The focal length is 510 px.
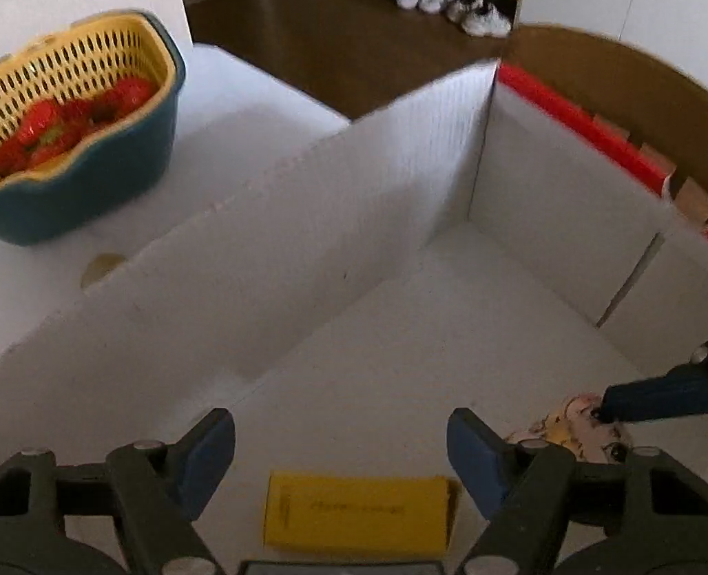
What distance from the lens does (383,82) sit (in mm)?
1630

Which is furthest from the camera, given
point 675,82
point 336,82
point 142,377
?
point 336,82

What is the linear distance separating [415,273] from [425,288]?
0.42 inches

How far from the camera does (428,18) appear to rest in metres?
1.892

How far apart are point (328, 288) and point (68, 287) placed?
165mm

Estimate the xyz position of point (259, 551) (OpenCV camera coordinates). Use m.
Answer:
(-0.040, 0.114, 0.200)

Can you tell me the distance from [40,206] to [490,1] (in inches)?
79.50

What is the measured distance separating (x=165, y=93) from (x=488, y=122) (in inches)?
6.75

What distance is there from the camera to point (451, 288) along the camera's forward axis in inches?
10.79

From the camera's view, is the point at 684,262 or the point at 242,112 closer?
the point at 684,262

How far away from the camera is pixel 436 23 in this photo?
1.867 metres

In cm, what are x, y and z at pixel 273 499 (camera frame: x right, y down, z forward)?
(-3.1, 8.1, 18.4)

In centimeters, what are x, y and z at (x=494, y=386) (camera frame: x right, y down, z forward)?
(6.9, 4.8, 24.4)

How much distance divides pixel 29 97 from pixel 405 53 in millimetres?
1642

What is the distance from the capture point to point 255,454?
0.737ft

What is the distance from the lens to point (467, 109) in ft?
0.731

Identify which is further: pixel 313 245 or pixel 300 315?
pixel 300 315

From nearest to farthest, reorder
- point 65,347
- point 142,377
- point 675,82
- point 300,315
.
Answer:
point 65,347, point 142,377, point 300,315, point 675,82

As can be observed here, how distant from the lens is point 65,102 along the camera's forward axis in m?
0.311

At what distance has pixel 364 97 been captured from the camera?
1584 mm

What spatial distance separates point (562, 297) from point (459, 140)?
10.5cm

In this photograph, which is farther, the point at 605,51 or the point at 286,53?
the point at 286,53

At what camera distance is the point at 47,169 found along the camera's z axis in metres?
0.226
